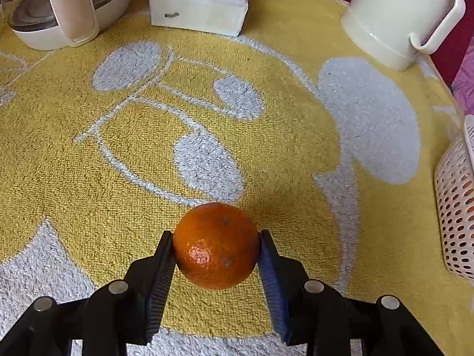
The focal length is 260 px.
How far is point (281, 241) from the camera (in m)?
0.157
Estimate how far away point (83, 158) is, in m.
0.160
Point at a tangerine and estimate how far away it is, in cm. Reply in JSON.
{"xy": [214, 236], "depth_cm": 10.0}
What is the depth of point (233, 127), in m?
0.183
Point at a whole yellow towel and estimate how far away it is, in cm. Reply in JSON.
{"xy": [41, 171], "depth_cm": 15.1}
